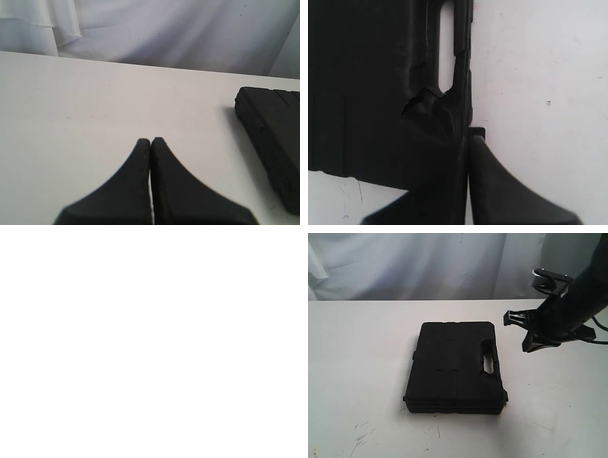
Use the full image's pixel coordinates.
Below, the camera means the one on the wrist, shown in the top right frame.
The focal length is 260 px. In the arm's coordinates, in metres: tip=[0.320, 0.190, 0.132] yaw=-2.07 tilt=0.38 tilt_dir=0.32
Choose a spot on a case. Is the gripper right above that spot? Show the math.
Case: pixel (365, 76)
Spot straight below the gripper: (504, 114)
Error right in the image ≈ -0.128 m
Error up in the image ≈ 0.038 m
Image right, in the arm's axes = (cos(yaw), sin(yaw)) = (cos(-2.07), sin(-2.07)) = (-0.479, -0.878)
Image up, in the arm's axes = (-sin(yaw), cos(yaw)) = (0.878, -0.479)
Move = error right · image right + error up · image up = -0.128 · (-0.479, -0.878) + 0.038 · (0.878, -0.479) = (0.095, 0.094) m
New position = tip + move = (0.320, 0.190) + (0.095, 0.094) = (0.415, 0.284) m
Distance to move = √(0.095² + 0.094²) = 0.134 m
Lined up (within 0.02 m)? 0.134 ≥ 0.02, so no
